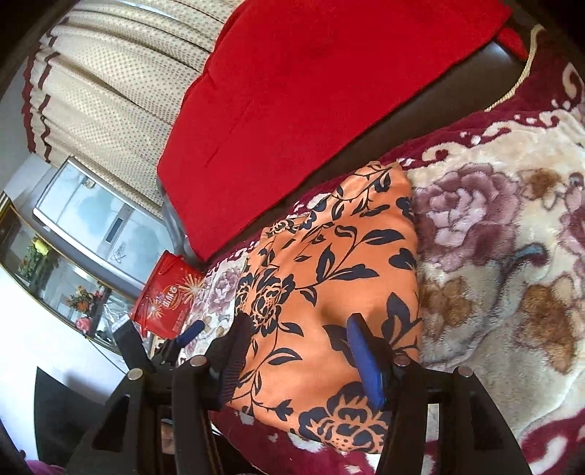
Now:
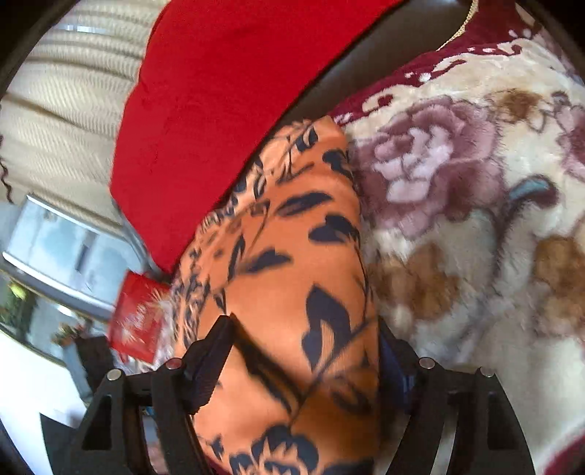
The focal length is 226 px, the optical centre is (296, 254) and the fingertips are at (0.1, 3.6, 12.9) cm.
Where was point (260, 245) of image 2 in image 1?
[352, 261]
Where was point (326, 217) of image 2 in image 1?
[400, 250]
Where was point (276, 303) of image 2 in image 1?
[366, 301]
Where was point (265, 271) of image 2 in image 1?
[356, 280]
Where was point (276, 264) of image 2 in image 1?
[366, 276]
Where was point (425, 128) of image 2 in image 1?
[469, 191]
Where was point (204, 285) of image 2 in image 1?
[284, 281]
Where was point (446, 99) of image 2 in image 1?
[488, 168]
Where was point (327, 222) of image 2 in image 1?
[401, 254]
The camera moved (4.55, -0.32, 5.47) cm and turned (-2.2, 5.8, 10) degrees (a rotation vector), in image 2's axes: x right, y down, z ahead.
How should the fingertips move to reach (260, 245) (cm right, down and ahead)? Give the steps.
Match in image 1: (352, 261)
Lens distortion: small
Corrected for the turn = (352, 261) rotated by (2.2, -5.8, -10) degrees = (328, 245)
Disparity in x = 328 − 260 = 68 px
Pixels from centre = 328 − 296 = 32 px
Depth = (focal length × move right − pixels from centre × move ahead) / disparity = (226 × 4.55 − 32 × 5.47) / 68 = (1028.3 − 175.04) / 68 = 853.26 / 68 = 12.5 cm
Right of the camera = (x − centre x) × depth / focal length = (260 − 296) × 12.5 / 226 = -2.0 cm
Down from the camera = (y − centre y) × depth / focal length = (245 − 254) × 12.5 / 226 = -0.5 cm
From the fingertips = (right, down, depth) − fingertips = (-2.0, -0.5, 12.5) − (0.1, 3.6, 12.9) = (-2.1, -4.1, -0.4) cm
Would the fingertips close on that exact spot? no
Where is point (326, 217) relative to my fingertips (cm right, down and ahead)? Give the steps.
Match in image 1: (400, 250)
Lens distortion: too large to triangulate
Estimated depth ≈ 11.7 cm
Right of the camera = (x − centre x) × depth / focal length = (326 − 296) × 11.7 / 226 = 1.6 cm
Down from the camera = (y − centre y) × depth / focal length = (217 − 254) × 11.7 / 226 = -1.9 cm
From the fingertips = (right, down, depth) − fingertips = (1.6, -1.9, 11.7) − (0.1, 3.6, 12.9) = (1.5, -5.5, -1.2) cm
Would the fingertips close on that exact spot? no
